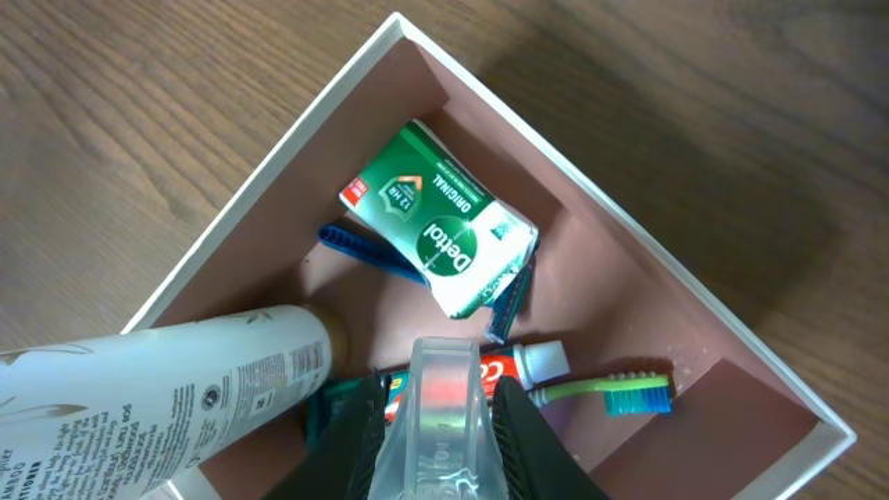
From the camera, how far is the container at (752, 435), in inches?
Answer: ~6.3 in.
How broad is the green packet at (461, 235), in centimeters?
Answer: ~4.8 cm.
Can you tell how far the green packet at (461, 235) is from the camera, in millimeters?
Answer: ~202 mm.
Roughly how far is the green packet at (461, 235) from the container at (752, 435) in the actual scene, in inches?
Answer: ~5.2 in.
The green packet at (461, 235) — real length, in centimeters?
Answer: ~8.7 cm.
